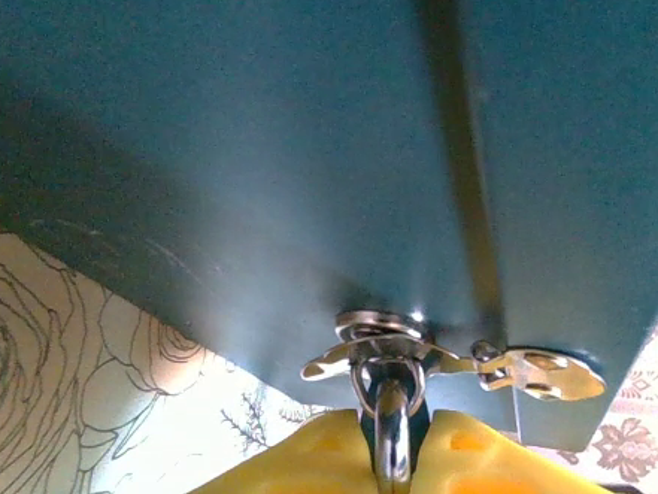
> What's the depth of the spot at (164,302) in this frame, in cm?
9.4 centimeters.
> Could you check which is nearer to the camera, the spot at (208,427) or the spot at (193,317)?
The spot at (193,317).
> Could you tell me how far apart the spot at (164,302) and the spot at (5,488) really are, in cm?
3.1 centimeters.
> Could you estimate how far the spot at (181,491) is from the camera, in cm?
11.2 centimeters.
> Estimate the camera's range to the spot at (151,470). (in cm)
10.3 centimeters.
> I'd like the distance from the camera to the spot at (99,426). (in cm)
9.1 centimeters.
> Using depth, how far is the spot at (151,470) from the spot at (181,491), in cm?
1.2 centimeters.
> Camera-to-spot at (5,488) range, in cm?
7.7 centimeters.
